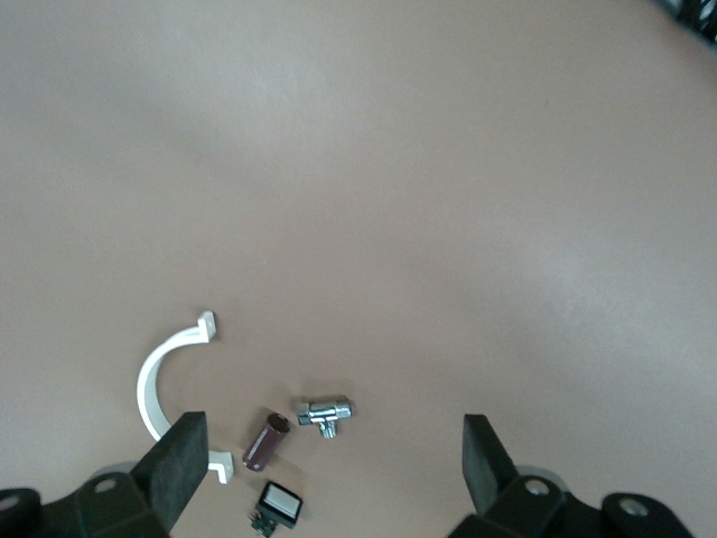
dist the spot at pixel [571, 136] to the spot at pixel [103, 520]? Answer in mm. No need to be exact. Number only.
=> 450
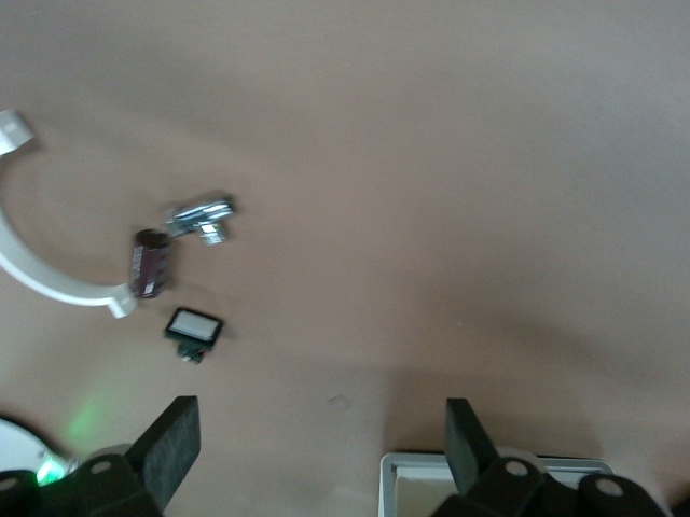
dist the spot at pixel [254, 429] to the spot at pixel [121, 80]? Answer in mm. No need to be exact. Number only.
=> 418
